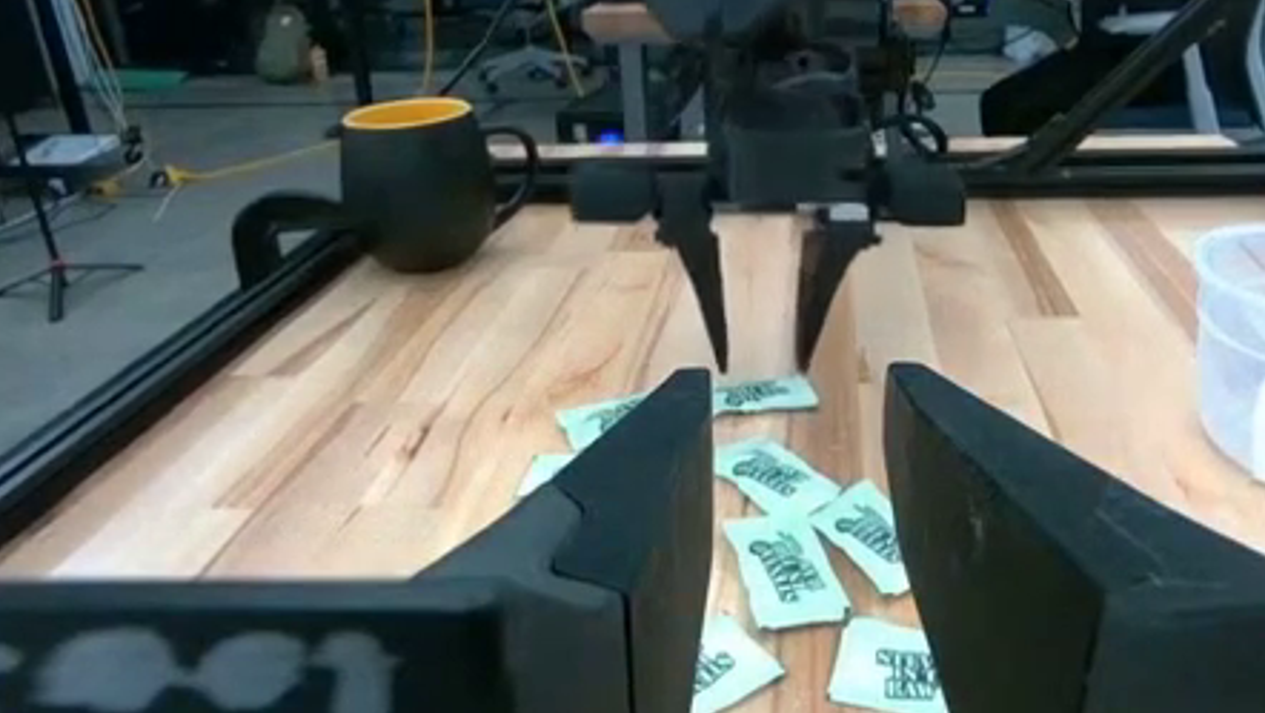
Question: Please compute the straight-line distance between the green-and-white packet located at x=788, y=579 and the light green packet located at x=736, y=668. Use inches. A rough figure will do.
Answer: 2

